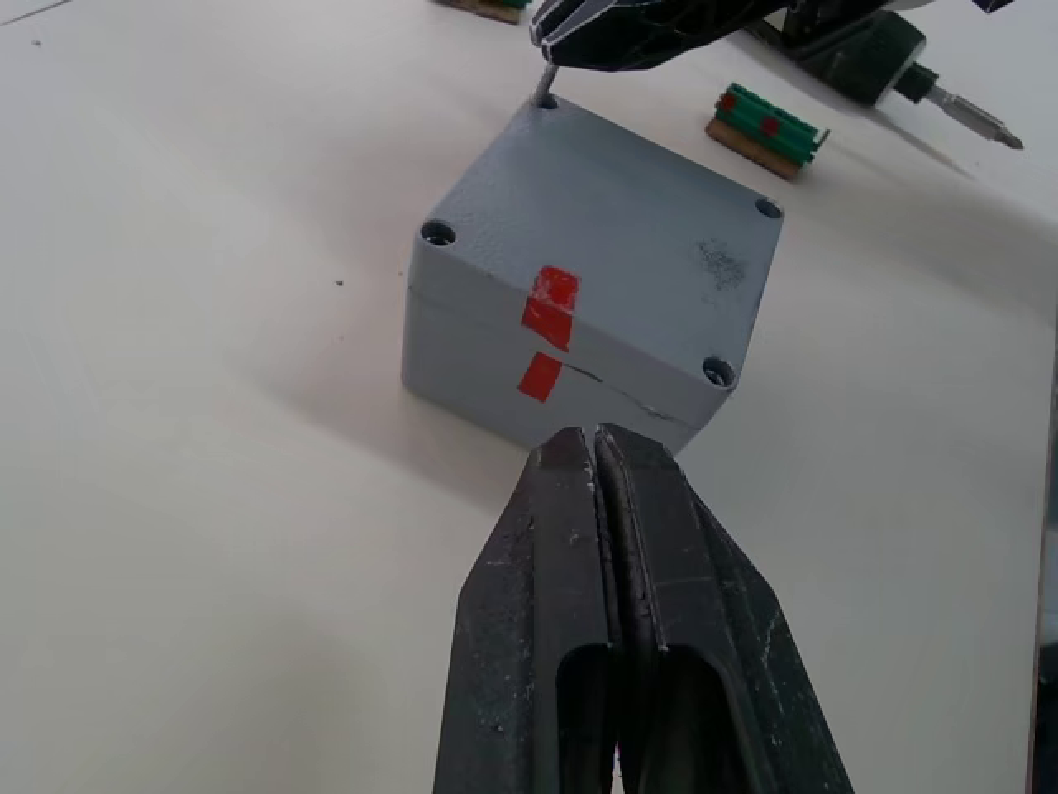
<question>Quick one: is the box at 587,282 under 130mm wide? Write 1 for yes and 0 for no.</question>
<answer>1</answer>
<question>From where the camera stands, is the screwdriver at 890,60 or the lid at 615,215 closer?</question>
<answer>lid</answer>
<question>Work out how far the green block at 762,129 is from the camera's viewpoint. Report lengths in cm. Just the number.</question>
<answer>28.4</answer>
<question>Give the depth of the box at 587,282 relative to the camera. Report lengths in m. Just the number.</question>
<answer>0.147</answer>
